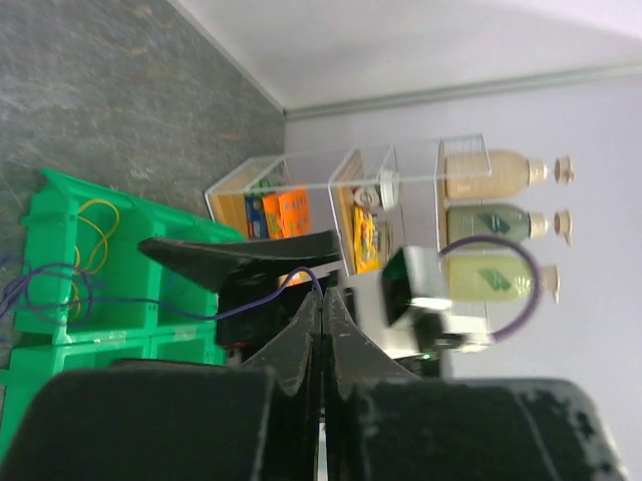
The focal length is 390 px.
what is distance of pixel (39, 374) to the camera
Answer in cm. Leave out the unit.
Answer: 38
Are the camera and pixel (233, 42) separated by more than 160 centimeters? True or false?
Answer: false
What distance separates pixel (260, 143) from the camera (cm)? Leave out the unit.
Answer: 92
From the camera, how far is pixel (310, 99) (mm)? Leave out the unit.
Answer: 1028
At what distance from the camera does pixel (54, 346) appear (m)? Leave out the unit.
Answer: 0.38
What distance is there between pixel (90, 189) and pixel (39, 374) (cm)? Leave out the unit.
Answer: 20
